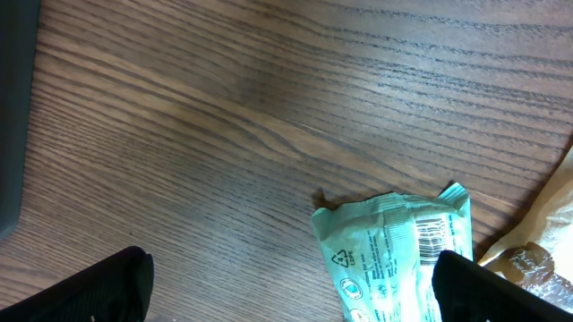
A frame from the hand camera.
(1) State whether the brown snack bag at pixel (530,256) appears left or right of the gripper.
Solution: right
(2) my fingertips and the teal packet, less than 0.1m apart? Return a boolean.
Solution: True
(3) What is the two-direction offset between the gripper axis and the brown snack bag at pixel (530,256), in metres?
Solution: 0.121 to the right, 0.033 down
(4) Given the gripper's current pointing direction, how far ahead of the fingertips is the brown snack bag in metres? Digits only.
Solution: 0.037
